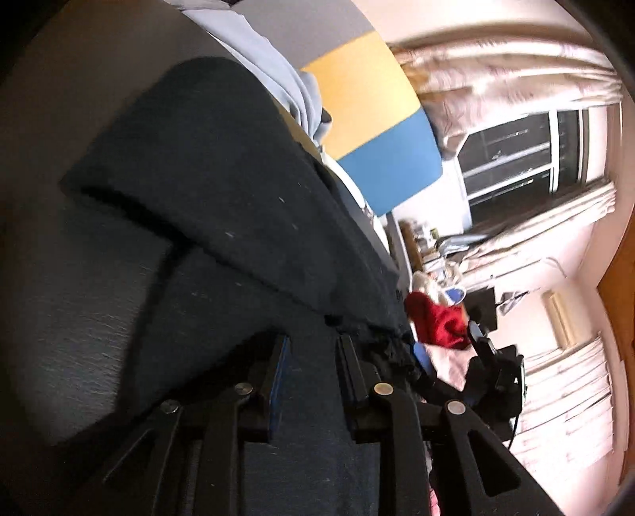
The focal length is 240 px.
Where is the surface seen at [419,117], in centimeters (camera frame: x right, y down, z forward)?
(44.6, -65.9, 80.0)

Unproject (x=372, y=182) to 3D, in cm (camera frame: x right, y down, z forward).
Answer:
(26.0, -39.9, 99.2)

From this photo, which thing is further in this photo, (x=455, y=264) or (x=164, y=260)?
(x=455, y=264)

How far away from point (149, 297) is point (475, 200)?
2036 mm

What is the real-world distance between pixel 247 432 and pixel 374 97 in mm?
1002

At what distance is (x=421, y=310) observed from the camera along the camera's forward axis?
1.725ft

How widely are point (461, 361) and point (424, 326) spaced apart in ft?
0.411

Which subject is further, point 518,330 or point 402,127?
point 518,330

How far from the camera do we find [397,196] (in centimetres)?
106.8

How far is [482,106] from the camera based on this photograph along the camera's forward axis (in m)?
0.684

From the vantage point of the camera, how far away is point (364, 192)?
1023 mm

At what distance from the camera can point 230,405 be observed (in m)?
0.070

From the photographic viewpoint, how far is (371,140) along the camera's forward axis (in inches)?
33.49

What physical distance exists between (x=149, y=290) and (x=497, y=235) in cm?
202.6

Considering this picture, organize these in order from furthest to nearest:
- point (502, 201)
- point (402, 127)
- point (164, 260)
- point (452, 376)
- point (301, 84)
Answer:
point (502, 201) > point (402, 127) > point (301, 84) > point (452, 376) > point (164, 260)

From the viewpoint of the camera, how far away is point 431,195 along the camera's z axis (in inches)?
54.42

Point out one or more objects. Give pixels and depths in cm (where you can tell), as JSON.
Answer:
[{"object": "red garment", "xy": [436, 317], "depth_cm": 49.8}, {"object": "dark navy garment", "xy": [222, 206]}, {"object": "light blue garment", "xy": [274, 64]}]

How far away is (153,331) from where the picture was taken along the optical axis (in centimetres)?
8.1
